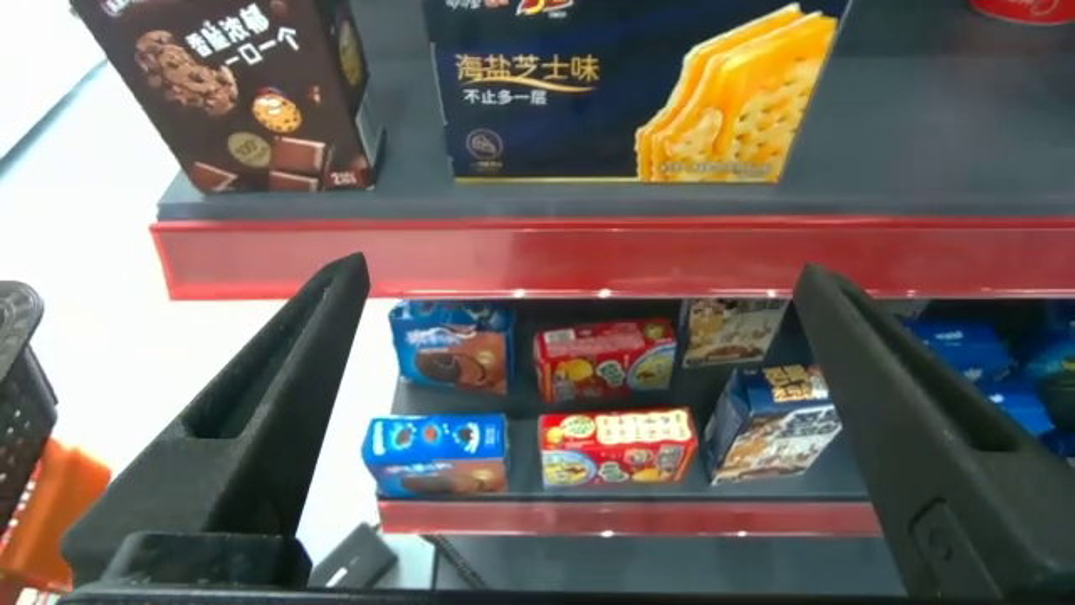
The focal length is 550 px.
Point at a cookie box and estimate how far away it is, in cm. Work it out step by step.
Pixel: (430, 454)
Opposite edges: (363, 456), (506, 456)
Size in the image = 506 - 363 = 143 px
True size ≈ 13.0 cm
Distance = focal length × true size / size in the image = 550 × 13.0 / 143 = 50.0 cm
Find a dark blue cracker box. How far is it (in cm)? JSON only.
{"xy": [775, 422], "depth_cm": 46.1}
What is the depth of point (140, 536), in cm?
6.4
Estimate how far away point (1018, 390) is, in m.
0.496
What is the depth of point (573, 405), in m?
0.608
